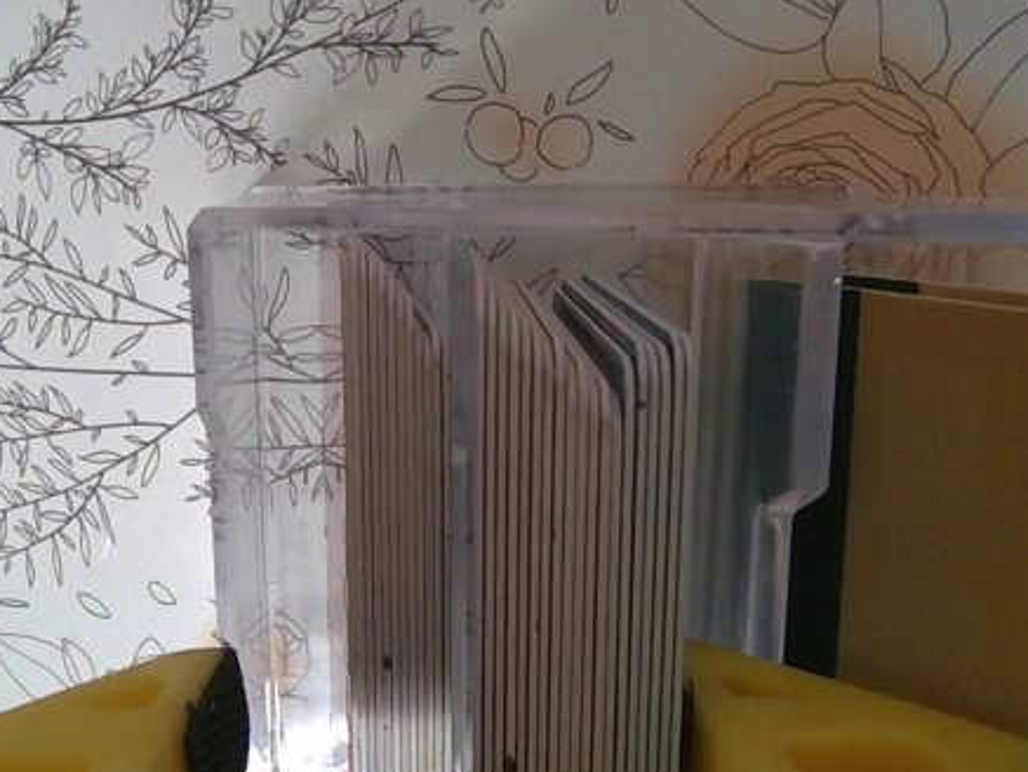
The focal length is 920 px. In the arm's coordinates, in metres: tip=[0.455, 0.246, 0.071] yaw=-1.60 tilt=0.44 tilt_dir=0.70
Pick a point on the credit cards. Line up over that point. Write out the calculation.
Credit cards: pixel (563, 551)
Where the gripper would land: (439, 686)
Gap right in the picture ≈ 0.015 m
Gap up in the picture ≈ 0.021 m
Picture right, in the arm's axes = (cos(yaw), sin(yaw)) = (cos(-1.60), sin(-1.60)) = (-0.029, -1.000)
Picture up, in the arm's axes = (-sin(yaw), cos(yaw)) = (1.000, -0.029)
Move = gap right * picture right + gap up * picture up = 0.015 * (-0.029, -1.000) + 0.021 * (1.000, -0.029) = (0.021, -0.016) m
Target = tip + move = (0.455, 0.246) + (0.021, -0.016) = (0.476, 0.230) m
Distance to move = sqrt(0.021^2 + (-0.016)^2) = 0.026 m
Lined up before the move (within 0.02 m)? 0.026 >= 0.02, so no
